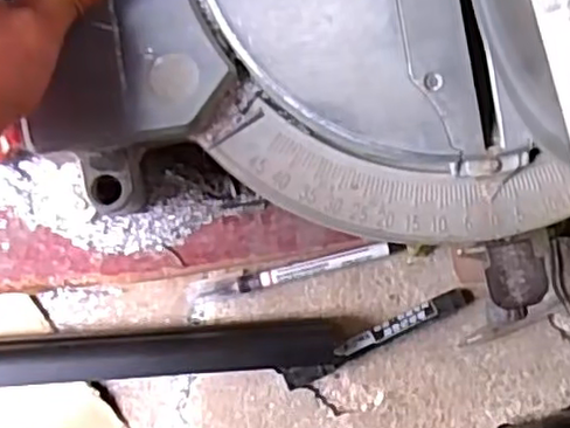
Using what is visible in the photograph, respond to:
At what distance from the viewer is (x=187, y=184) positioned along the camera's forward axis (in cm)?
46.2

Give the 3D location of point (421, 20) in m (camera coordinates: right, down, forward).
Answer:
(0.072, -0.103, 0.396)

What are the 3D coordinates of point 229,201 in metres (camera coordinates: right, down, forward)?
(-0.033, -0.008, 0.467)

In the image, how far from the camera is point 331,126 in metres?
0.397

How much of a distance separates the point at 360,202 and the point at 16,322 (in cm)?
22.7

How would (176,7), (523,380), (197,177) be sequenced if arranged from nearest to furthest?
(176,7)
(197,177)
(523,380)

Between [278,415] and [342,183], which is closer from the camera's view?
[342,183]

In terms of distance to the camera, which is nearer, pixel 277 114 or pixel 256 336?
pixel 277 114

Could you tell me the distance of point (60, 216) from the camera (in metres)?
0.460

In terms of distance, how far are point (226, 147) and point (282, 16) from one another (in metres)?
0.076

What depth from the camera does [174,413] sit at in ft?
1.641

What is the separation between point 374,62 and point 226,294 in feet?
0.596

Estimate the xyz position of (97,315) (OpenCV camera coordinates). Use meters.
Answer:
(-0.119, 0.064, 0.495)

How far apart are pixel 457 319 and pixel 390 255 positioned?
6.3cm

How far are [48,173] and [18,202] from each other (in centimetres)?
2.4

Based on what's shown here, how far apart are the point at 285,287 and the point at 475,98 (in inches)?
7.04

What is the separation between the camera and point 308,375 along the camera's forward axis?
48.9 cm

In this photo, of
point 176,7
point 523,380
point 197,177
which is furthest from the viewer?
point 523,380

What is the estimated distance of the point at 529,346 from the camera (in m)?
0.517

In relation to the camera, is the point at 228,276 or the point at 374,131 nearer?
the point at 374,131

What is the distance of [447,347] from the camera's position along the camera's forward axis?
511mm

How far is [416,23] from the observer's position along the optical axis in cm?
39.6

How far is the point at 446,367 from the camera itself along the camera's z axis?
0.513m
